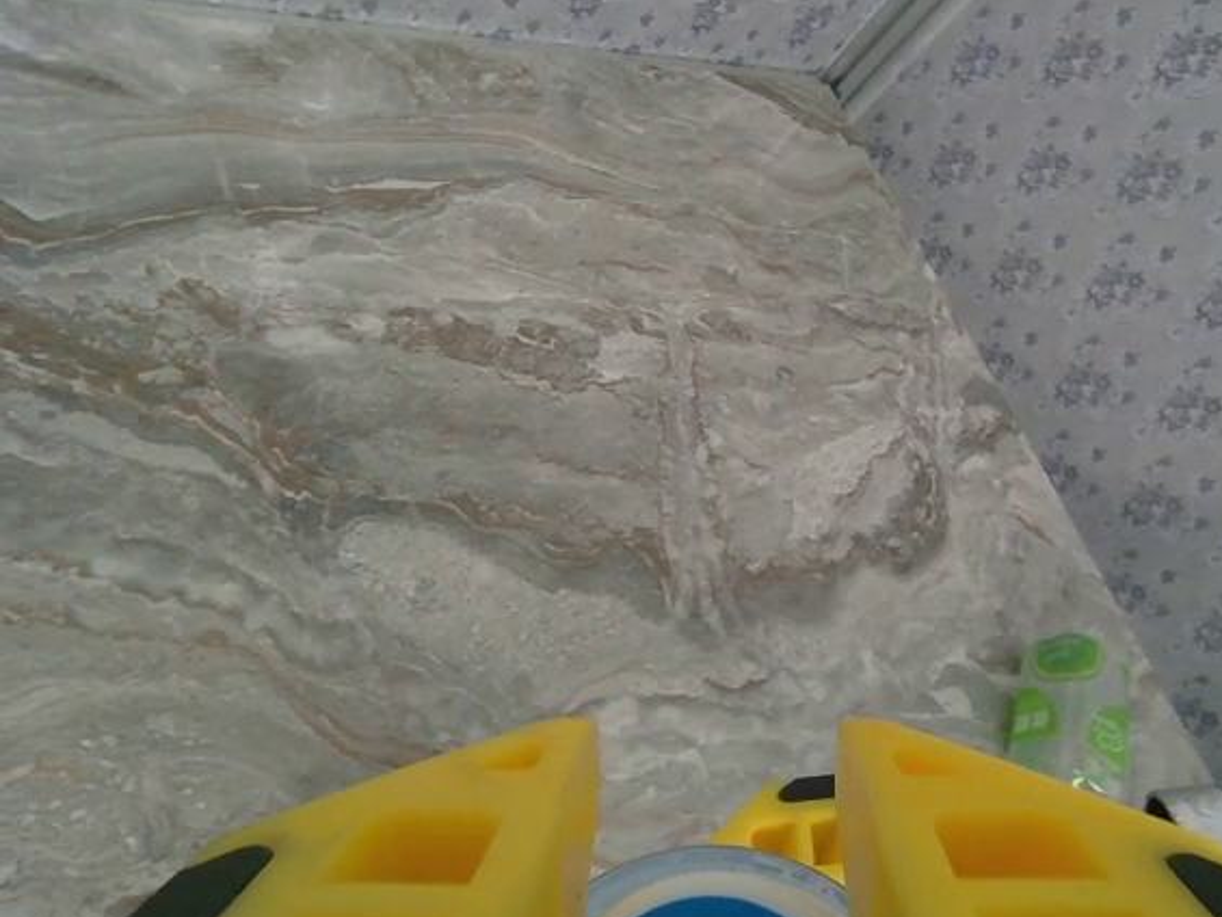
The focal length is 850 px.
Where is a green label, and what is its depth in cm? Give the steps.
Location: (1069, 656)
Edge pixels: (1032, 657), (1101, 657)
Size in pixels = 1101 − 1032 = 69 px
Actual size ≈ 4.1 cm
Distance from the camera = focal length × actual size / size in pixels = 850 × 4.1 / 69 = 50.5 cm
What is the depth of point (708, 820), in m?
0.404
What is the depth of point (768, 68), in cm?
73.8
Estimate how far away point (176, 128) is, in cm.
40.4
